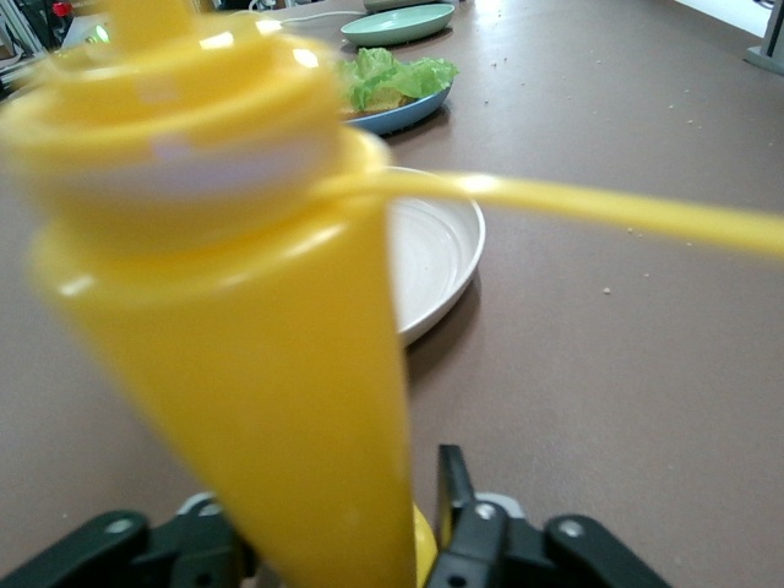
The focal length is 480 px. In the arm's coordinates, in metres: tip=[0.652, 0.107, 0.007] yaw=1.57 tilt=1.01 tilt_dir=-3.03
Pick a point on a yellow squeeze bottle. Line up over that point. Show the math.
Yellow squeeze bottle: pixel (175, 146)
Going straight down, the gripper lands at: (363, 468)
Offset right in the image ~ -0.004 m
Offset up in the image ~ -0.013 m, after correcting for the viewing angle (in raw pixels, the point is above the landing spot)
Image right, in the arm's axes = (cos(yaw), sin(yaw)) = (cos(1.57), sin(1.57)) = (0.001, 1.000)
Image up, in the arm's axes = (-sin(yaw), cos(yaw)) = (-1.000, 0.001)
Move = offset right * image right + offset up * image up = -0.004 * (0.001, 1.000) + (-0.013) * (-1.000, 0.001) = (0.013, -0.004) m
Goal = tip + move = (0.652, 0.107) + (0.013, -0.004) = (0.665, 0.103) m
Length of the move = sqrt(0.013**2 + (-0.004)**2) = 0.014 m
Lined up to begin with (within 0.02 m)? 0.014 < 0.02, so yes
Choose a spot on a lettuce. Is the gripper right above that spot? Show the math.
Lettuce: pixel (374, 79)
Going straight down, the gripper lands at: (363, 468)
Offset right in the image ~ 0.001 m
Offset up in the image ~ 0.401 m
Image right, in the arm's axes = (cos(yaw), sin(yaw)) = (cos(1.57), sin(1.57)) = (0.001, 1.000)
Image up, in the arm's axes = (-sin(yaw), cos(yaw)) = (-1.000, 0.001)
Move = offset right * image right + offset up * image up = 0.001 * (0.001, 1.000) + 0.401 * (-1.000, 0.001) = (-0.401, 0.001) m
Goal = tip + move = (0.652, 0.107) + (-0.401, 0.001) = (0.251, 0.108) m
Length of the move = sqrt((-0.401)**2 + 0.001**2) = 0.401 m
Lined up (within 0.02 m)? 0.401 >= 0.02, so no
